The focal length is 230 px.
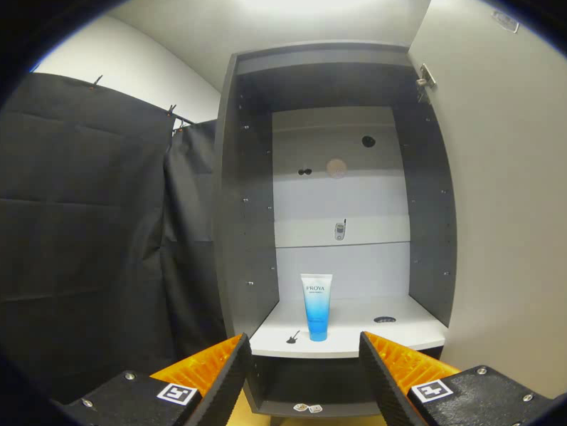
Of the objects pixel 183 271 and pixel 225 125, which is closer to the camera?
pixel 225 125

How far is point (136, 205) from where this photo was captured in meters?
0.935

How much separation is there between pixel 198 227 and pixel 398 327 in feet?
2.862

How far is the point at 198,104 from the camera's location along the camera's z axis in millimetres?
1982

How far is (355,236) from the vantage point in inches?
22.10

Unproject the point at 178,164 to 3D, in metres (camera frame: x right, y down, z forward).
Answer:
(-0.549, -0.299, 1.118)

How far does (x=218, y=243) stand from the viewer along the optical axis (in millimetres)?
316

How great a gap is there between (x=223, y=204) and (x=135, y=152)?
1.006 meters

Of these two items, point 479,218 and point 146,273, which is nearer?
point 479,218

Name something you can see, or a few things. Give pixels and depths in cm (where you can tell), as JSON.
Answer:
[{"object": "tube", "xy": [316, 305], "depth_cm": 33.1}, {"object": "hinge", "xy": [426, 77]}, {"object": "tall dark cabinet", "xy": [338, 208], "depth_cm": 58.5}]

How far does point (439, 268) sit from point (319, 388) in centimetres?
39.1

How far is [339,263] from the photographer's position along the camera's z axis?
55.9 centimetres

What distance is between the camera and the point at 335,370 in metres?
0.427

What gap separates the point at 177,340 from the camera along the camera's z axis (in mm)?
848

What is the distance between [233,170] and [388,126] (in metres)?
0.483

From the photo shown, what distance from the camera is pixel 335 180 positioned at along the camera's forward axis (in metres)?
0.602

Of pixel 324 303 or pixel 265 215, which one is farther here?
pixel 265 215

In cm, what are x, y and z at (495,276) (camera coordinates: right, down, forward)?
(23.5, 7.4, 16.9)
